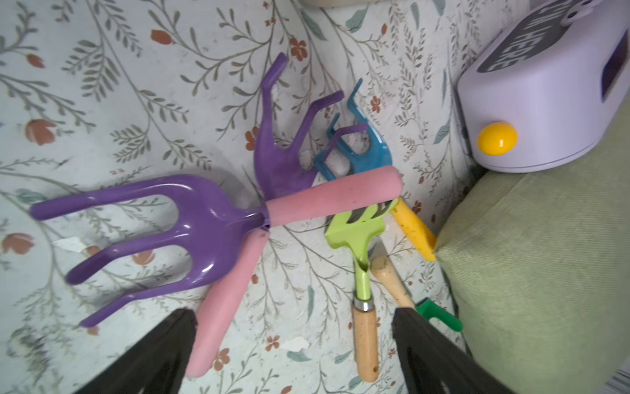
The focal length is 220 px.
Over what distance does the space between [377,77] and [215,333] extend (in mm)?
238

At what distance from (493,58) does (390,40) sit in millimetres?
128

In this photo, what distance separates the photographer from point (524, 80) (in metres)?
0.20

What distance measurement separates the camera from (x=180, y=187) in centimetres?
12.9

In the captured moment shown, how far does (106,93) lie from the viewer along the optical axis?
0.12m

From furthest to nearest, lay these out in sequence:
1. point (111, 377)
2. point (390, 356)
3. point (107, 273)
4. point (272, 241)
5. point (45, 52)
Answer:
point (390, 356) → point (272, 241) → point (107, 273) → point (45, 52) → point (111, 377)

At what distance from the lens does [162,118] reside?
5.35 inches

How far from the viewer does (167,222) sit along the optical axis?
0.14 metres

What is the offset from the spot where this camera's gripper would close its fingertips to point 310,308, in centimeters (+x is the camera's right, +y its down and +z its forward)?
(1.1, 4.9, 11.2)

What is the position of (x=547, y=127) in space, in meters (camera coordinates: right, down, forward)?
(0.231, -0.059, 0.204)

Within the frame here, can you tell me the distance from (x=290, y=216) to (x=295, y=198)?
0.038 ft

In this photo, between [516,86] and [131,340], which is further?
[516,86]

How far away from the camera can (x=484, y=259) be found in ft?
0.63

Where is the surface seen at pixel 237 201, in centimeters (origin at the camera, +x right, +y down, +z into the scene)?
(-4.6, 0.4, 16.3)

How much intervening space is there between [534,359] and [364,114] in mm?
292

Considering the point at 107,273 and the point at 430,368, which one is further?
the point at 107,273

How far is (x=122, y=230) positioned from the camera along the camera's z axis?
0.13 meters

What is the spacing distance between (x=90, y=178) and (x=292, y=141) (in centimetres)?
12.8

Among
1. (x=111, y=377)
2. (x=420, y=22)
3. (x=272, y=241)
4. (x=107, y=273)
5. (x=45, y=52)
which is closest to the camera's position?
(x=111, y=377)

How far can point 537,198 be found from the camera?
0.21 metres

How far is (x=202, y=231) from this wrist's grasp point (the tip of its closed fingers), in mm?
77

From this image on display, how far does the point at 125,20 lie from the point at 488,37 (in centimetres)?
38.8

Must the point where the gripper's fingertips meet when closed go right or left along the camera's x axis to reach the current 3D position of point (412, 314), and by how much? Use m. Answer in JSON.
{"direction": "right", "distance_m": 0.041}

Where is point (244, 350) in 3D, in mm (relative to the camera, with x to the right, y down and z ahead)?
(-45, 120, 182)

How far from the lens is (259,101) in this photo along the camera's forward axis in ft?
0.53

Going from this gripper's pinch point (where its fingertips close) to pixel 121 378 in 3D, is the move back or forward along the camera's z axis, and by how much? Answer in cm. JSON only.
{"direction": "back", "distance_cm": 3.5}

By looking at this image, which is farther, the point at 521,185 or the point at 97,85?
the point at 521,185
